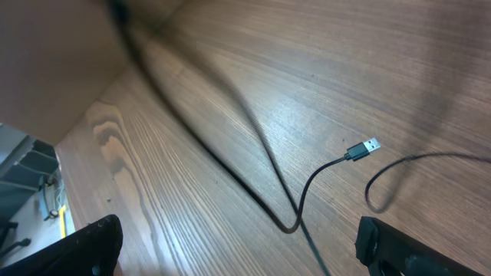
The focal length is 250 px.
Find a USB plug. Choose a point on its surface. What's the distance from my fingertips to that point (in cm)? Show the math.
Where the fingertips would meet: pixel (242, 228), depth ≈ 9.5 cm
USB plug: pixel (358, 150), depth ≈ 34.5 cm
Ahead = object depth - fingertip depth = 34.5 - 9.5 = 25.0 cm
Right of the fingertips ≈ 16.1 cm
Down from the fingertips ≈ -1.7 cm
Distance = sqrt(ahead^2 + right^2 + down^2) = sqrt(25.0^2 + 16.1^2 + (-1.7)^2) = 29.8 cm
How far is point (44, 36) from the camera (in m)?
0.62
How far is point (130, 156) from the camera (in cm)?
57.8
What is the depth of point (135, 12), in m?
0.72
